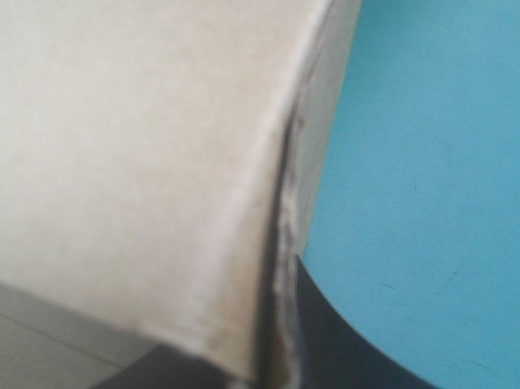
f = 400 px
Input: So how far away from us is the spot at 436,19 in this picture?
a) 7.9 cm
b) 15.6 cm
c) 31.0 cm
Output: c) 31.0 cm
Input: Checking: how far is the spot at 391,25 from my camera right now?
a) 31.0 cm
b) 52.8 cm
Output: a) 31.0 cm
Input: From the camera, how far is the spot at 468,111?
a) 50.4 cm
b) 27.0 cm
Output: b) 27.0 cm
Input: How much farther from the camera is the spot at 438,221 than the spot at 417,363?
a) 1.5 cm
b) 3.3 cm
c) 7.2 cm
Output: b) 3.3 cm
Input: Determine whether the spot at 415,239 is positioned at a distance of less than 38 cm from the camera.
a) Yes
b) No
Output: a) Yes
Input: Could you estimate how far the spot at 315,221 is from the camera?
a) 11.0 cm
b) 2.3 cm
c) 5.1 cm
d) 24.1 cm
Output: d) 24.1 cm
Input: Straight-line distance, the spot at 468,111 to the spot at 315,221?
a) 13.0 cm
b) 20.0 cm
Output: a) 13.0 cm
